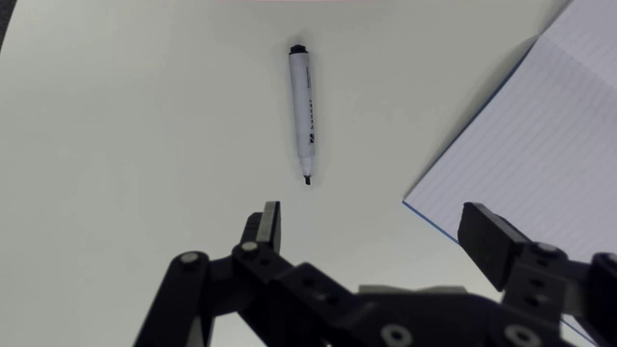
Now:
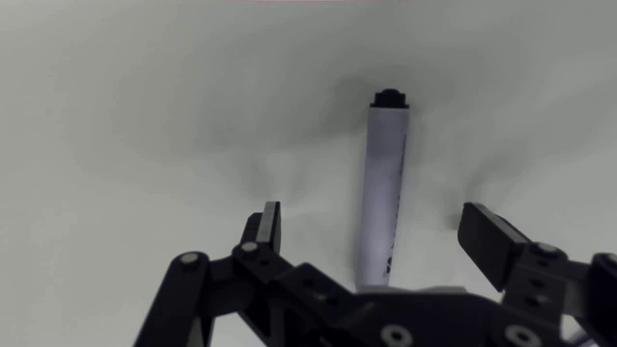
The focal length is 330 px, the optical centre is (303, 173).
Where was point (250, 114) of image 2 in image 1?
[231, 71]
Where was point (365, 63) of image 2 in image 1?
[286, 35]
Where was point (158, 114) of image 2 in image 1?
[184, 78]
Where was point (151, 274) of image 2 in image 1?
[190, 170]
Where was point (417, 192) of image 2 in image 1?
[324, 99]
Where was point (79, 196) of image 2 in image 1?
[147, 130]
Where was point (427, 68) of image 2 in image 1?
[317, 32]
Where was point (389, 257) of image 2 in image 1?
[311, 133]
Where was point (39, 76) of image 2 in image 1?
[121, 67]
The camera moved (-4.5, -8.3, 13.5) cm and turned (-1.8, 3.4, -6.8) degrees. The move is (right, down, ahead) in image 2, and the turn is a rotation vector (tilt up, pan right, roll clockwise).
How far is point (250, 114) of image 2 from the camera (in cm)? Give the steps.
In image 1: (231, 71)
Lens distortion: small
Without the rotation = (231, 71) rotated by (1.8, -3.4, 6.8) degrees = (223, 49)
Shift in y = 49 - 114 = -65 px
Pixels from centre = 49 - 173 = -124 px
Depth = (focal length * move down - pixels from centre * move ahead) / shift = (330 * (-8.3) - (-124) * 13.5) / (-65) = (-2739 - (-1674)) / (-65) = -1065 / (-65) = 16.4 cm
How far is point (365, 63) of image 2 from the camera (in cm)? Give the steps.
In image 1: (286, 35)
Lens distortion: small
Without the rotation = (286, 35) rotated by (1.8, -3.4, 6.8) degrees = (283, 20)
Shift in x = 283 - 365 = -82 px
Pixels from centre = 283 - 303 = -20 px
Depth = (focal length * move right - pixels from centre * move ahead) / shift = (330 * (-4.5) - (-20) * 13.5) / (-82) = (-1485 - (-270)) / (-82) = -1215 / (-82) = 14.8 cm
